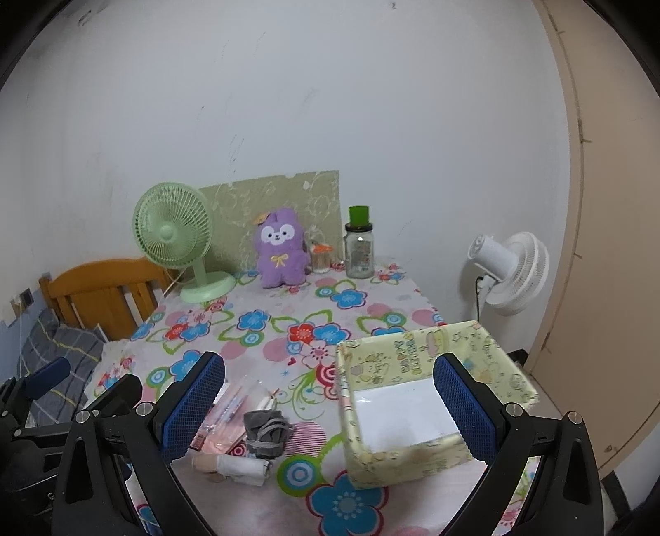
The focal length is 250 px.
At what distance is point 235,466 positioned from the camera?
0.217 m

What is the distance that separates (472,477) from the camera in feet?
0.610

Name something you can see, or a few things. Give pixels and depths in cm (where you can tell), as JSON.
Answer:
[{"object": "empty yellow patterned box", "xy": [417, 396], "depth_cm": 30.5}, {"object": "pink clear pouch", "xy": [231, 412]}]

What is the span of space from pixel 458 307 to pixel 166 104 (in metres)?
1.277

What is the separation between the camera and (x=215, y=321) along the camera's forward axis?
1.742ft

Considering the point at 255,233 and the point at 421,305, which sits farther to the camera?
the point at 255,233

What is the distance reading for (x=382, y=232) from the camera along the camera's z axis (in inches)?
30.36

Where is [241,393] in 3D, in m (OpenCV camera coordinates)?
(-0.120, 0.152, 0.314)

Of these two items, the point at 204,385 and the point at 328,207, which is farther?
the point at 328,207

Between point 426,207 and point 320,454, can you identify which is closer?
point 320,454

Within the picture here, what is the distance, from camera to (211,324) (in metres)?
0.518

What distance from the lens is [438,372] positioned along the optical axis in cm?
10.3

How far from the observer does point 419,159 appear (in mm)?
677

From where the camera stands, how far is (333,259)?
0.791 metres

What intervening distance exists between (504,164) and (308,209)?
72.7 cm

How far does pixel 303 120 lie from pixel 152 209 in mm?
467

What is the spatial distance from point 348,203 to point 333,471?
0.672 meters

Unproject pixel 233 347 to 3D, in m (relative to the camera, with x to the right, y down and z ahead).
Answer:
(-0.178, 0.121, 0.445)
